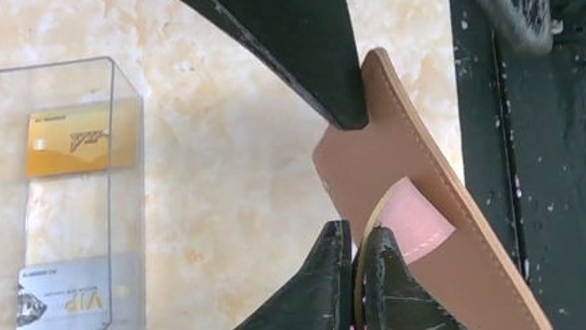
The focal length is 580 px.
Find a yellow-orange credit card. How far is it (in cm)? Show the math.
Location: (69, 132)
Opposite edges: (28, 146), (137, 131)
Size in the image = sqrt((137 - 28)^2 + (146 - 131)^2) = 110 px
True size: about 9.0 cm
Distance = focal length * true size / size in the image = 580 * 9.0 / 110 = 47.5 cm
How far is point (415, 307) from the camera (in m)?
0.091
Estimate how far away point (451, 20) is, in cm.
51.1
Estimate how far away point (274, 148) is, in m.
0.466
